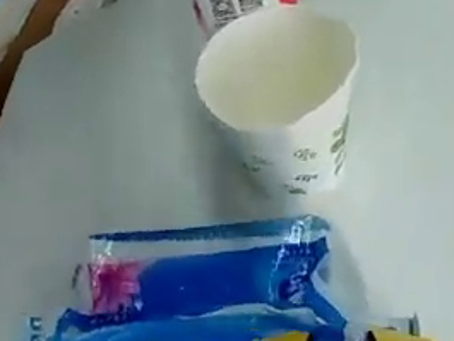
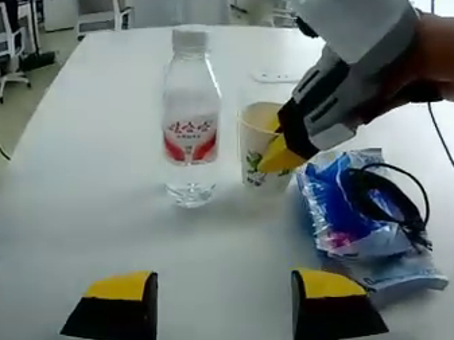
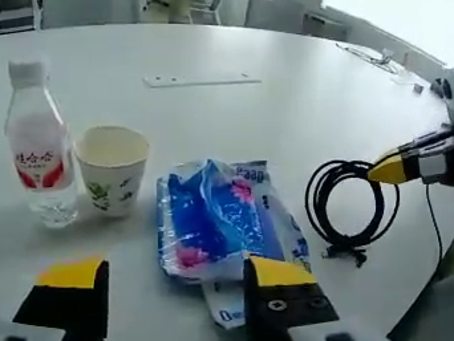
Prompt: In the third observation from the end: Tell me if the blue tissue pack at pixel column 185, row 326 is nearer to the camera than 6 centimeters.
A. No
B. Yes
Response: A

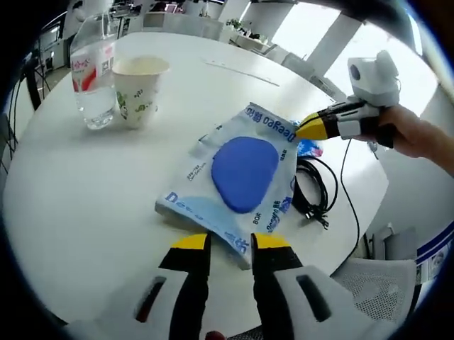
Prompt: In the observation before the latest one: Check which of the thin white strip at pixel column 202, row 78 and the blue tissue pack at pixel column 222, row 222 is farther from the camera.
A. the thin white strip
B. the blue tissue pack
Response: A

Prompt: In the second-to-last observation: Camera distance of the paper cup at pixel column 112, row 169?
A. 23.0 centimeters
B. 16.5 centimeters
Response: A

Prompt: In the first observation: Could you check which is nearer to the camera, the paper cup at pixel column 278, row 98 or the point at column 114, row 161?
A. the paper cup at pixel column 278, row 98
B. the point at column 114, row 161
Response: A

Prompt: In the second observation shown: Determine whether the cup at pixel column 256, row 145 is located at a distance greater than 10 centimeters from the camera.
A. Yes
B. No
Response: A

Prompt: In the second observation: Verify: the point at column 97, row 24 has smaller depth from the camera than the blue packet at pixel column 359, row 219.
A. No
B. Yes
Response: A

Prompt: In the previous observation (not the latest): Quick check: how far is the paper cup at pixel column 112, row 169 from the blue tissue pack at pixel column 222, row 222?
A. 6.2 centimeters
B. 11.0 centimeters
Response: B

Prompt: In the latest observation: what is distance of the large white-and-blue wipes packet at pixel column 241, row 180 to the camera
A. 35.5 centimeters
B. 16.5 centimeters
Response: B

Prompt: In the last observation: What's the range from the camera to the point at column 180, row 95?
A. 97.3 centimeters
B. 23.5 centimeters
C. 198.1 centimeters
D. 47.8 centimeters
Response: B

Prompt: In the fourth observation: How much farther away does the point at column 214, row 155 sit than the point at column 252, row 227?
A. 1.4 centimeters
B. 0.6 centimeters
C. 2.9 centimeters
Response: C

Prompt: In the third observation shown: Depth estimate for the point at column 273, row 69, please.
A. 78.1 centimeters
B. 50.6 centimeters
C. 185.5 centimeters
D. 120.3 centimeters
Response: A

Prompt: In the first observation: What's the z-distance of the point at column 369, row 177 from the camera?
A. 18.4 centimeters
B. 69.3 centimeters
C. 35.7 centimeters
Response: A

